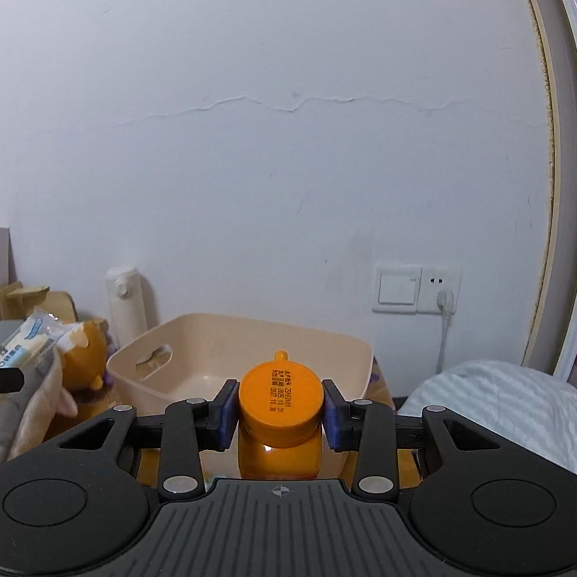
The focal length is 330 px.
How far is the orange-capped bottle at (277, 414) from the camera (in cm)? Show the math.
True size ≈ 2.8 cm
Edges: (240, 414), (320, 415)
Apparent size = √((320 - 240)² + (415 - 414)²) = 80 px
Distance = focal length × true size / apparent size = 330 × 2.8 / 80 = 11.5 cm
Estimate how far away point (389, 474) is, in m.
0.061
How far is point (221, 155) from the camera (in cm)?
51.3
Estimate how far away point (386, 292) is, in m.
0.585
